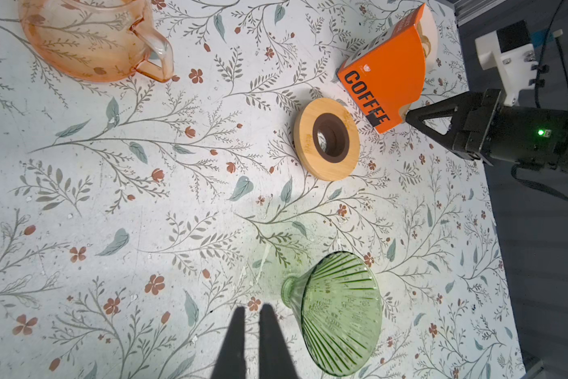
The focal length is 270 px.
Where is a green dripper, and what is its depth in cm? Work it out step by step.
Pixel: (339, 326)
Opposite edges: (302, 333), (380, 294)
Size in the image = sqrt((380 - 302)^2 + (333 - 294)^2) = 87 px
Physical size: about 8.4 cm
Depth = focal length * physical size / size in the image = 270 * 8.4 / 87 = 26.1 cm
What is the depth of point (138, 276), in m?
0.24
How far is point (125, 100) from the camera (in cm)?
26.1
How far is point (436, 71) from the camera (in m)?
0.53
